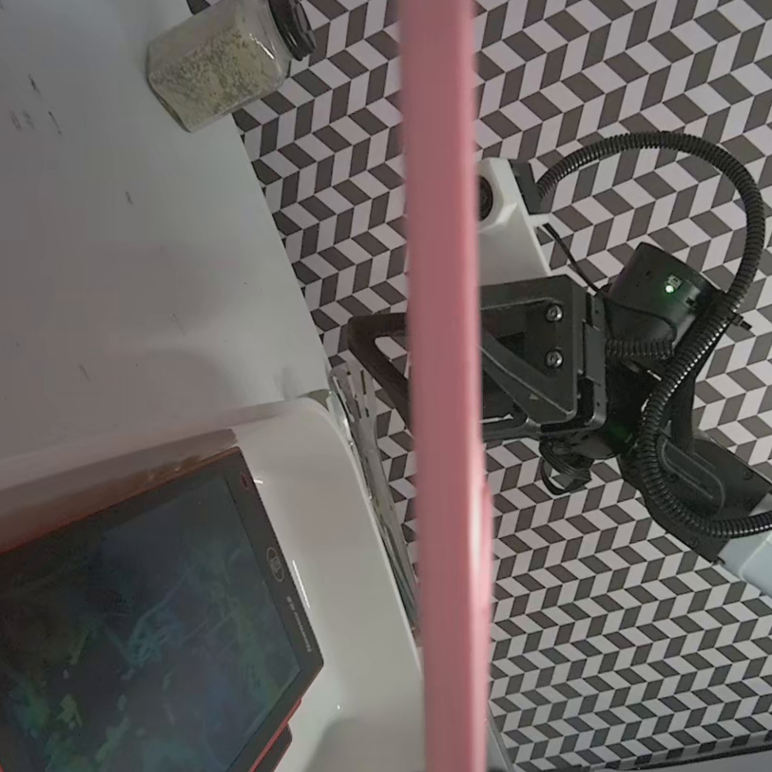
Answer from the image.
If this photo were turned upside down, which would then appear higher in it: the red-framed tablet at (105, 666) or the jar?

the red-framed tablet

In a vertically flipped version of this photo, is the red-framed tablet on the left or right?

left

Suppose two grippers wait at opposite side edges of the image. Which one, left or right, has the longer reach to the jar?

right

